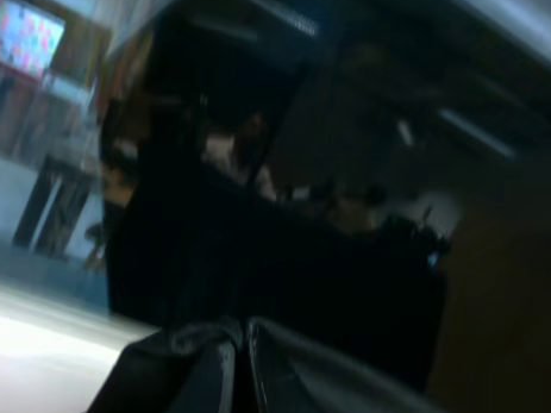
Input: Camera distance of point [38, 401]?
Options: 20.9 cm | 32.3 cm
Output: 32.3 cm
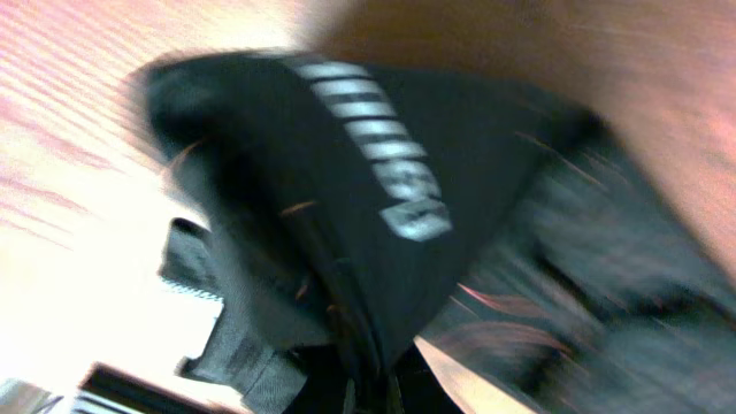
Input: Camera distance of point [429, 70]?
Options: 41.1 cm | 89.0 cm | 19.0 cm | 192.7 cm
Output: 19.0 cm
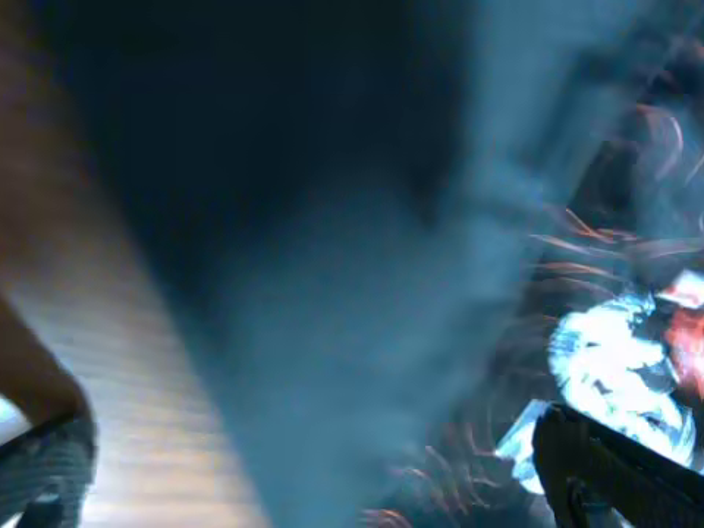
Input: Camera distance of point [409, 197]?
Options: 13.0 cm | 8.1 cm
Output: 13.0 cm
